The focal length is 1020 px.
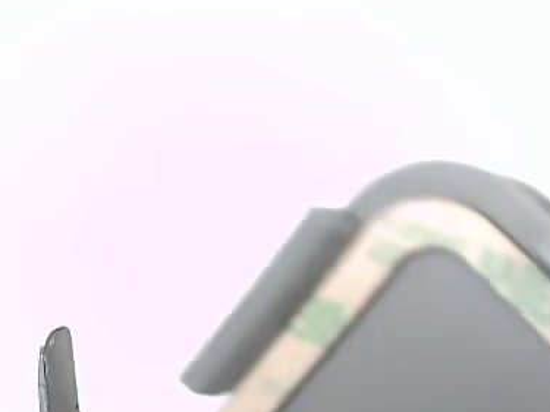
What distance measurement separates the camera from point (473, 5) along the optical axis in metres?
0.283

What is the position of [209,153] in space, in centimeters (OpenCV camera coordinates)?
(-2.1, -1.7, 31.9)

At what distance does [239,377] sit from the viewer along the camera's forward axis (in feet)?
0.811

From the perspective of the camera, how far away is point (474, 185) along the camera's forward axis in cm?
23.0

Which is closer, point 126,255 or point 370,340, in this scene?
point 370,340

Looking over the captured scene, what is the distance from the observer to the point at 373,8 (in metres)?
0.295

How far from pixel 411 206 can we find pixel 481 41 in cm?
7.6

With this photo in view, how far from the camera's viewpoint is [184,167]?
322 mm

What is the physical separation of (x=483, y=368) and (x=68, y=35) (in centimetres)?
18.9

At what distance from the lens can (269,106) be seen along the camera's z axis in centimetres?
31.0

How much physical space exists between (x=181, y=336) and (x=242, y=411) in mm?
75

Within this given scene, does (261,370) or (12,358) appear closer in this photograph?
(261,370)

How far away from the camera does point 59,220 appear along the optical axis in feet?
1.121

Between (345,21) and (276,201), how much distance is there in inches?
2.33

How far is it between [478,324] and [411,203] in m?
0.032

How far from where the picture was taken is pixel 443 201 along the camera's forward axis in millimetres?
227

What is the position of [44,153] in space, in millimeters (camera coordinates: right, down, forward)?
(-79, -19, 344)

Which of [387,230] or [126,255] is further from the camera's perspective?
[126,255]

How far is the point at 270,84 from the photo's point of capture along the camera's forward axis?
0.310 meters

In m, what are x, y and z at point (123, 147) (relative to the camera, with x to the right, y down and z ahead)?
(-0.049, -0.019, 0.331)

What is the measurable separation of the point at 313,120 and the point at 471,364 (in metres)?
0.103
